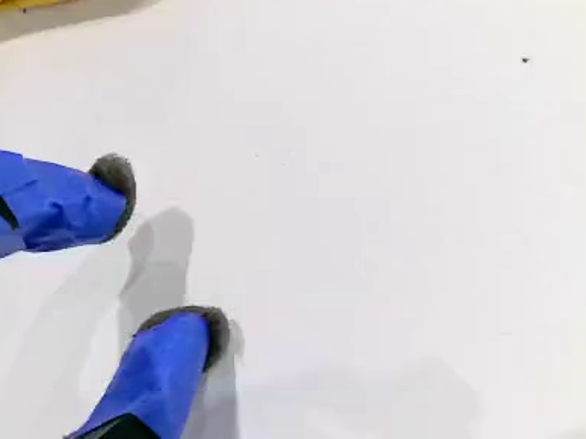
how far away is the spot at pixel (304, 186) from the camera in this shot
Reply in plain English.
Measured from the camera, the spot at pixel (304, 186) is 6.3 inches away.
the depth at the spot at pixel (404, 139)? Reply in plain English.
Measured from the camera, the spot at pixel (404, 139) is 6.0 inches away.
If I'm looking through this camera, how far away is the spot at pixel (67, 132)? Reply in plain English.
The z-distance from the camera to the spot at pixel (67, 132) is 7.8 inches.
